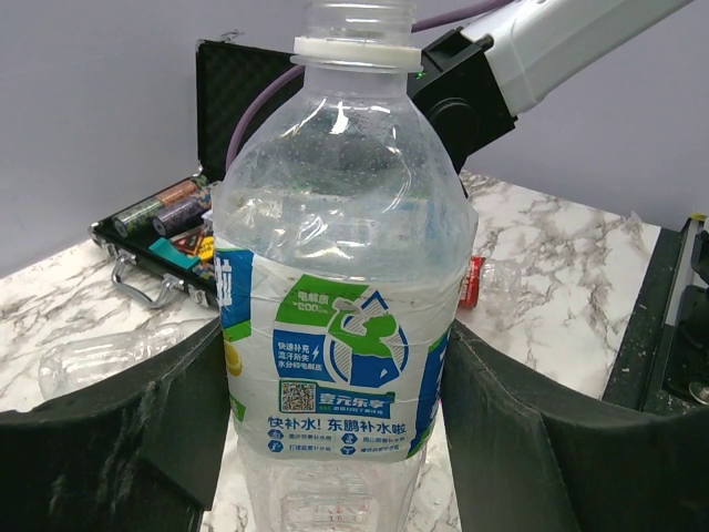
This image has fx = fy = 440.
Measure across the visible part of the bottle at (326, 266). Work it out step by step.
True size ≈ 6.2 cm
Edge pixels: (215, 266), (466, 266)
Size in the image = 466 − 215 = 251 px
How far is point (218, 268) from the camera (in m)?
0.110
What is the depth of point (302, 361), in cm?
11.0
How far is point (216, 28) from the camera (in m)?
0.708
